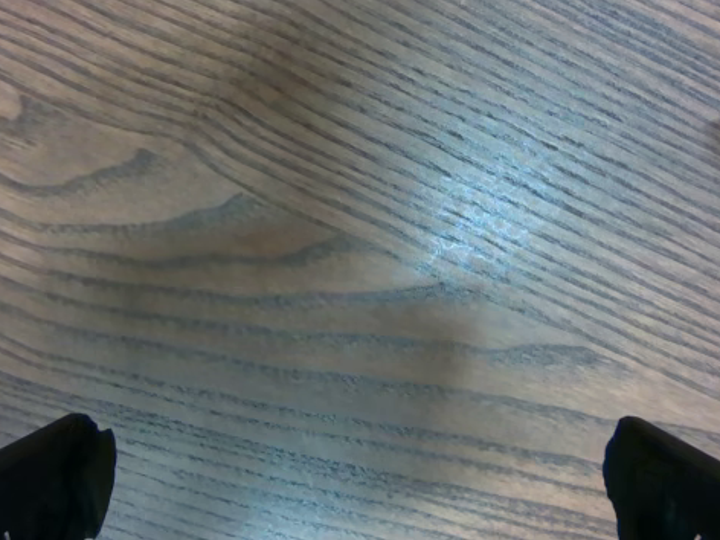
Along the camera's viewing axis, point (249, 182) is 0.144m out.
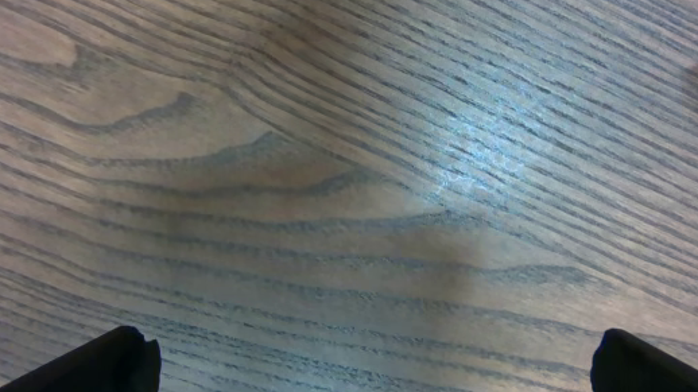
Along the camera's viewing axis, point (439, 337) is 0.154m out.
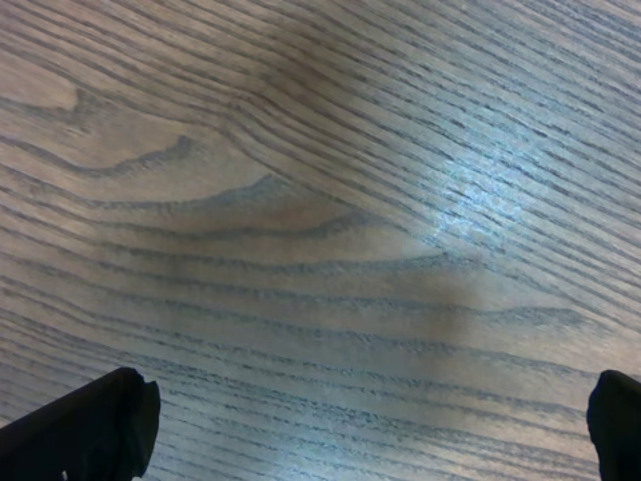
Along the camera's viewing axis, point (234, 281) is 0.154m out.
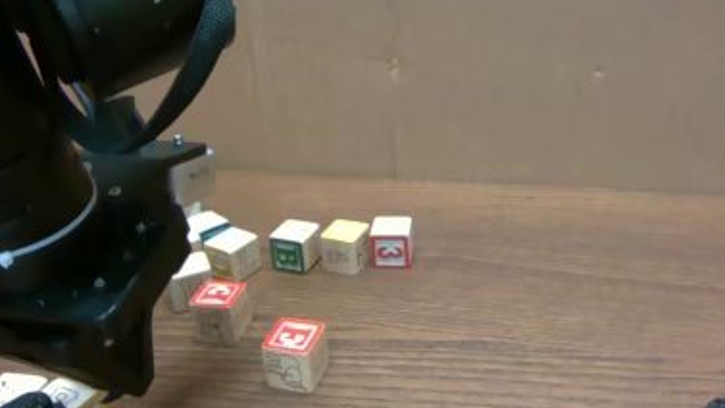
Along the camera's viewing axis, point (329, 237) is 0.481m out.
